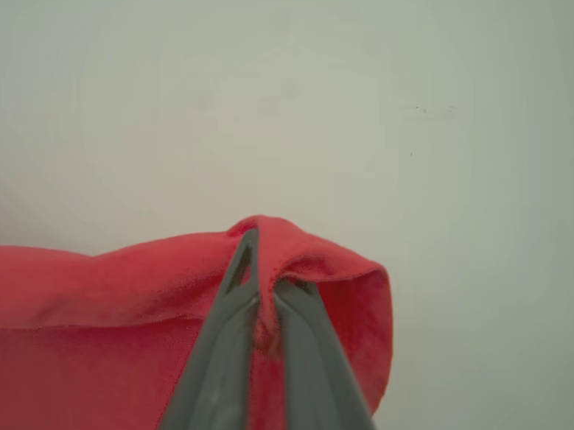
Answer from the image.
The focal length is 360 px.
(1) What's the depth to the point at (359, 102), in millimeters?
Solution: 299 millimeters.
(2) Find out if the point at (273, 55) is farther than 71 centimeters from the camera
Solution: No.
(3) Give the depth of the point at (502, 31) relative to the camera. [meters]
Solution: 0.273 meters.
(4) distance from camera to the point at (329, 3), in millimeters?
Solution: 290 millimeters.
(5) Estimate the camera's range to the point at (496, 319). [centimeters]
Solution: 27.9 centimeters.
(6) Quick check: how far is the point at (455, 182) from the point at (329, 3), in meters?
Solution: 0.173 meters.
